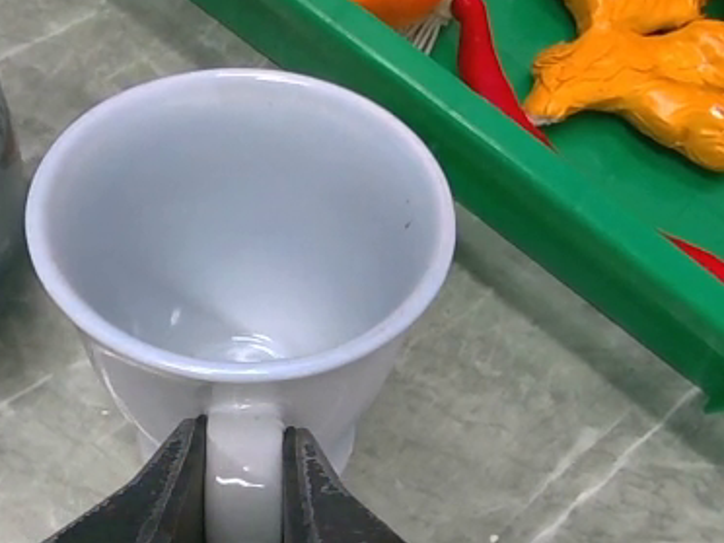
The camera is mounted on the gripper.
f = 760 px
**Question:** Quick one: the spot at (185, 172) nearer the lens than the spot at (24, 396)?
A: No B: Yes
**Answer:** B: Yes

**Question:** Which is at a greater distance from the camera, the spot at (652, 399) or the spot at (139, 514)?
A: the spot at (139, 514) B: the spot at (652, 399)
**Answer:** B: the spot at (652, 399)

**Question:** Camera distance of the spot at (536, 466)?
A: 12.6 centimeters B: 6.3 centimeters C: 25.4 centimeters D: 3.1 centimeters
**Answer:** C: 25.4 centimeters

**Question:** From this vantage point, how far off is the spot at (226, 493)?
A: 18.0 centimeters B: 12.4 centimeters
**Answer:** B: 12.4 centimeters

